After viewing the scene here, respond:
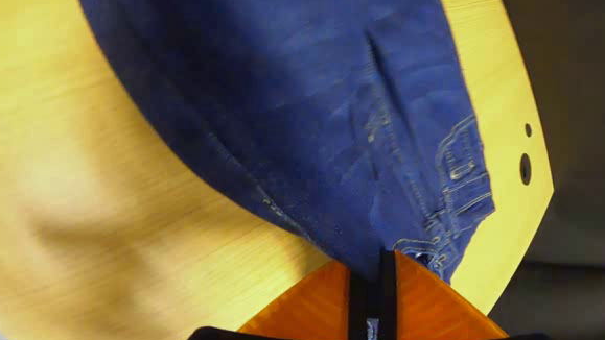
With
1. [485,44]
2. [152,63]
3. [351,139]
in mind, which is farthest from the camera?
[485,44]

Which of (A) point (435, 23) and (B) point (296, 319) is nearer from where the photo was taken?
(B) point (296, 319)

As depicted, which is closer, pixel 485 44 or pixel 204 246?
pixel 204 246

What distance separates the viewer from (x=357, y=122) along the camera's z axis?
0.20m

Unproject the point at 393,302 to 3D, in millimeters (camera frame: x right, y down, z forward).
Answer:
(28, 53, 104)

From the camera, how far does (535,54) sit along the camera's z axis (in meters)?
0.39

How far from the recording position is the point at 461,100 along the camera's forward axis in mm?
273

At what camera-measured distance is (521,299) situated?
0.61 meters

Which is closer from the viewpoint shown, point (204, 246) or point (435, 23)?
point (204, 246)

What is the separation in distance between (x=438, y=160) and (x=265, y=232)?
15.3 centimetres

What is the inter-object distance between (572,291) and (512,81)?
601 mm

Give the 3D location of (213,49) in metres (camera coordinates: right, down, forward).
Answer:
(-0.045, -0.063, 0.148)

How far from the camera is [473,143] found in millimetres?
288

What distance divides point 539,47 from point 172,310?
553 millimetres

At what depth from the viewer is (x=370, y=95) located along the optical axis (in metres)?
0.20

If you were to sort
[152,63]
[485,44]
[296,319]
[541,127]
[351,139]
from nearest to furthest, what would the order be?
[296,319]
[152,63]
[351,139]
[485,44]
[541,127]

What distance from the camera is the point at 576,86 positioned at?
358mm

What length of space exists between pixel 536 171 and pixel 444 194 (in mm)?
308

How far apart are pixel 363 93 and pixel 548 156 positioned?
0.49 meters

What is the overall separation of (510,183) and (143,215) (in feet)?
1.33

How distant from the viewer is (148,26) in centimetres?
13.5

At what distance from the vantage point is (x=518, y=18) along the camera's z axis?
1.213ft

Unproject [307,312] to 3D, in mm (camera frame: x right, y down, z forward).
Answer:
(-1, 54, 102)
